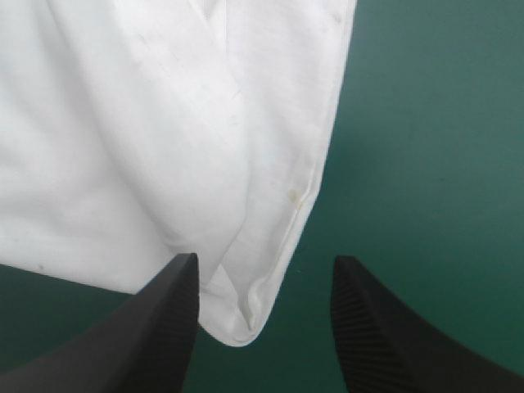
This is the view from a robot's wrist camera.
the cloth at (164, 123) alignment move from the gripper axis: 4.0 cm to the left; 3.7 cm up
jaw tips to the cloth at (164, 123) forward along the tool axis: 5.5 cm
